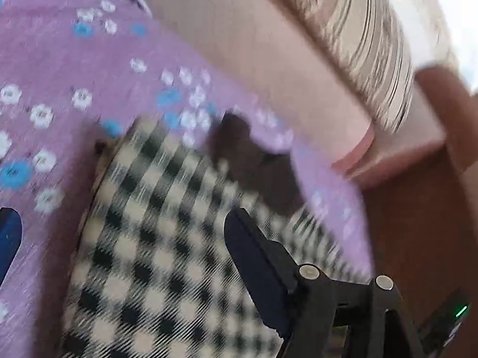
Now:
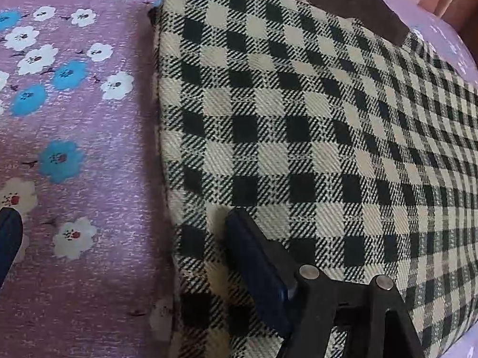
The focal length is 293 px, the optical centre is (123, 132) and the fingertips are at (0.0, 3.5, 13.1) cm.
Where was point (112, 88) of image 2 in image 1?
[44, 201]
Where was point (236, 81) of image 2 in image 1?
[145, 235]
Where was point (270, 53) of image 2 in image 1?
[175, 221]
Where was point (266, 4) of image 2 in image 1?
[191, 177]
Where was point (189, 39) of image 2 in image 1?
[123, 190]
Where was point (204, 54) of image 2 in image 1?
[129, 206]
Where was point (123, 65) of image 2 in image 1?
[59, 181]
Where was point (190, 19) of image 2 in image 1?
[131, 173]
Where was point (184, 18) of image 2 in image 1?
[127, 171]
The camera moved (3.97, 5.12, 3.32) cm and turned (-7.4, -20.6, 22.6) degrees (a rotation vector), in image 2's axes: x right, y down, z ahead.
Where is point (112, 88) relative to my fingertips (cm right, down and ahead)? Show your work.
In image 1: (44, 201)
Lens distortion: too large to triangulate
Depth by eye ≈ 16.8 cm
Right of the camera = (x - centre x) × depth / focal length = (112 - 123) × 16.8 / 293 = -0.6 cm
Down from the camera = (y - centre y) × depth / focal length = (88 - 132) × 16.8 / 293 = -2.5 cm
From the fingertips = (right, down, depth) - fingertips = (-0.6, -2.5, 16.8) - (0.0, 3.5, 13.1) = (-0.6, -6.0, 3.7) cm
Would the fingertips close on that exact spot? no
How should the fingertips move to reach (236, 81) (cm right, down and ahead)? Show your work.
In image 1: (145, 235)
Lens distortion: too large to triangulate
Depth by eye ≈ 13.7 cm
Right of the camera ≈ 5.6 cm
Down from the camera ≈ -2.6 cm
From the fingertips = (right, down, depth) - fingertips = (5.6, -2.6, 13.7) - (0.0, 3.5, 13.1) = (5.6, -6.1, 0.6) cm
Would the fingertips close on that exact spot? no
